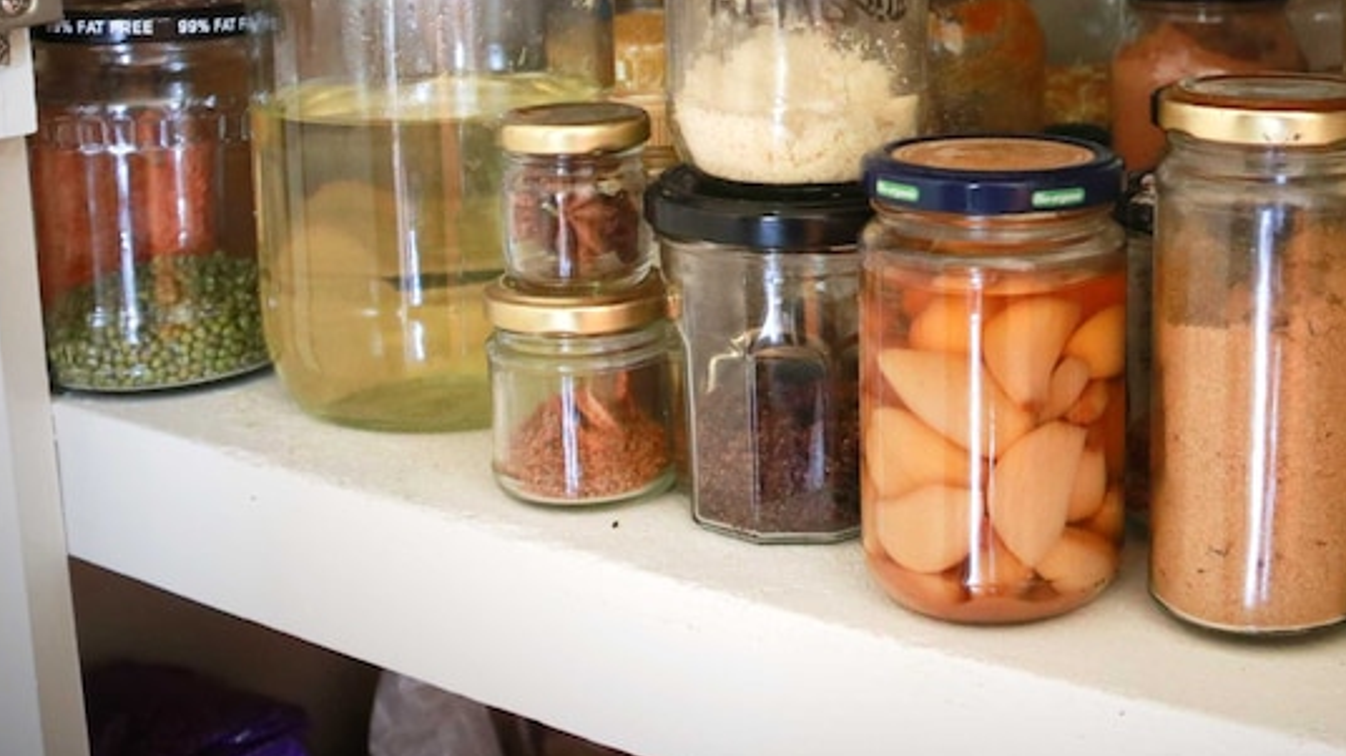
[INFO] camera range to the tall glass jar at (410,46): 30.2 inches
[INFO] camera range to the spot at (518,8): 30.9 inches
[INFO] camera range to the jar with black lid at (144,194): 31.1 inches
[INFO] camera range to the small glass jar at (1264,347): 24.8 inches
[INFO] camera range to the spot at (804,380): 27.0 inches
